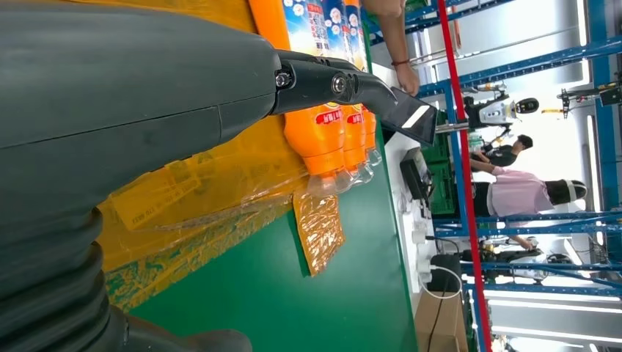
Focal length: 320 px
(1) How much distance separates the camera from the point at (160, 319)? Use inches. Digits only.
Solution: 9.7
(2) What distance separates the point at (405, 119) from the camera? Use inches. Digits only.
Solution: 34.5
(3) Please give distance of the point at (160, 319) from the point at (405, 119). Use inches. Digits only.
Solution: 30.8
